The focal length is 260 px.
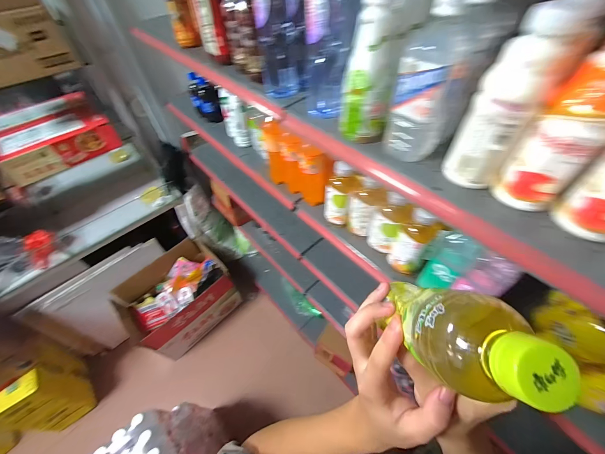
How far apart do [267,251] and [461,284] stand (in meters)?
1.06

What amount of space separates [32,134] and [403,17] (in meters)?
1.58

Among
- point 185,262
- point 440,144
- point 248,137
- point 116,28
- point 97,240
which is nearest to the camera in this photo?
point 440,144

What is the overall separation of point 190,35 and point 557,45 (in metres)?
0.86

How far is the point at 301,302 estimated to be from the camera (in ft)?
5.13

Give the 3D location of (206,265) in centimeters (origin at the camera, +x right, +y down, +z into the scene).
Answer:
(-57.7, 23.2, 157.4)

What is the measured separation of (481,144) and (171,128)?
4.845 feet

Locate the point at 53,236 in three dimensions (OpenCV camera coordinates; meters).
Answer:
(-1.214, 0.045, 1.280)

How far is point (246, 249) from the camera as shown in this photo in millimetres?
1804

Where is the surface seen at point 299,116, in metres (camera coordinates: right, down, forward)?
(-0.005, -0.217, 0.520)

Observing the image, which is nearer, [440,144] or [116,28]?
[440,144]

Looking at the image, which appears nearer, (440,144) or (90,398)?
(440,144)

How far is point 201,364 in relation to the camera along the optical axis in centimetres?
168.2

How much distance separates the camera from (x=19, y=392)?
3.804 ft

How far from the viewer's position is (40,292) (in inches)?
48.76

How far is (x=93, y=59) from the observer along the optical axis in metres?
1.11

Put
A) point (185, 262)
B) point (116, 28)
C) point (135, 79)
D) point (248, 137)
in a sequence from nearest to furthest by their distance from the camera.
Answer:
point (248, 137), point (116, 28), point (135, 79), point (185, 262)

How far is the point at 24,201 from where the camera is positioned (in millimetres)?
1243

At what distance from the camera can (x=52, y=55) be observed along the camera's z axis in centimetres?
101.1

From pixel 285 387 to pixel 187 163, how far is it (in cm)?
163.8

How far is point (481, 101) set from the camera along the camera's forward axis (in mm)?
308

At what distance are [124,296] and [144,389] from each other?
21.40 inches

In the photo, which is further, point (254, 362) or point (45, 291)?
point (254, 362)
